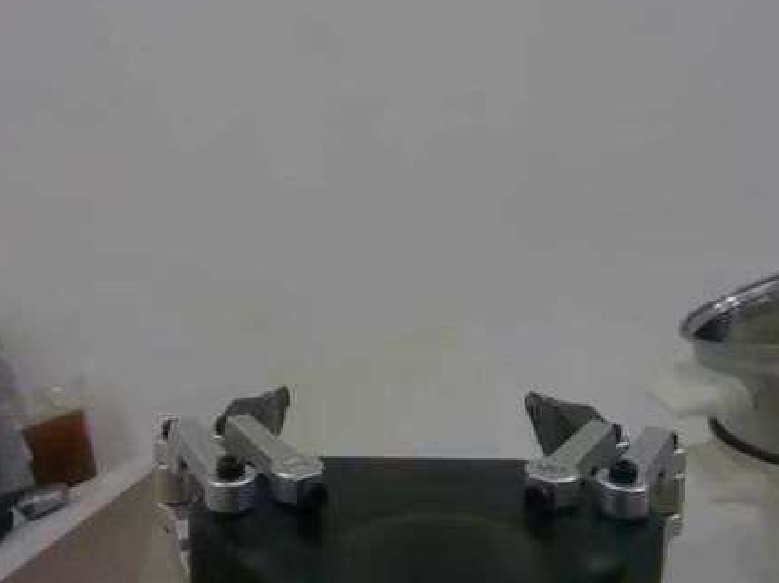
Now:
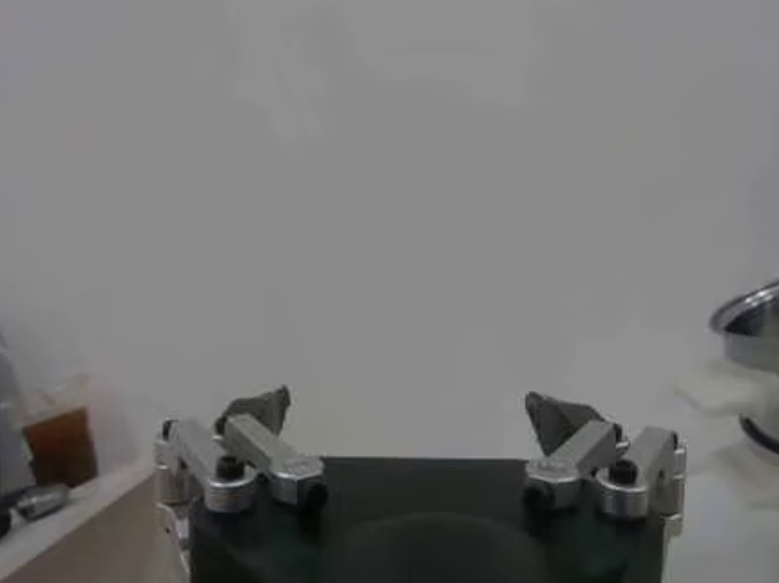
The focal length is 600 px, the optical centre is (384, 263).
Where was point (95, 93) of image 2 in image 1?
[90, 100]
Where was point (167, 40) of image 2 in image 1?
[162, 49]
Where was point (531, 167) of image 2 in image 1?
[517, 174]
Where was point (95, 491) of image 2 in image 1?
[95, 490]
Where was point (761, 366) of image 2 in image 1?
[725, 371]
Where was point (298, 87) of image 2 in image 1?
[290, 96]
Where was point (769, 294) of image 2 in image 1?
[736, 299]
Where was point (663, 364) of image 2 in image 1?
[644, 364]
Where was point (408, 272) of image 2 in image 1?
[398, 276]
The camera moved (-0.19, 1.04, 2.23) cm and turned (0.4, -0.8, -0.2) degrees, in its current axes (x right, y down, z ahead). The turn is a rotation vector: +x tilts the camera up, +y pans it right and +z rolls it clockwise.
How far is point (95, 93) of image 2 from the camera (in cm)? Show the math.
Match in image 1: (90, 100)
Lens distortion: small
Without the rotation = (90, 100) rotated by (-0.4, 0.8, 0.2) degrees = (101, 105)
Shift in y = 105 − 93 = 12 px
Pixels from centre = 105 − 263 = -158 px
Depth = (focal length × move down − pixels from centre × move ahead) / shift = (600 × 1.04 − (-158) × 2.23) / 12 = (624 − (-352.34)) / 12 = 976.34 / 12 = 81.4 cm
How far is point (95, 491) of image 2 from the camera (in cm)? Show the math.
Match in image 1: (95, 490)
Lens distortion: small
Without the rotation = (95, 490) rotated by (-0.4, 0.8, 0.2) degrees = (104, 492)
Shift in x = 104 − 95 = 9 px, too small to triangulate
Depth ≈ 70.4 cm
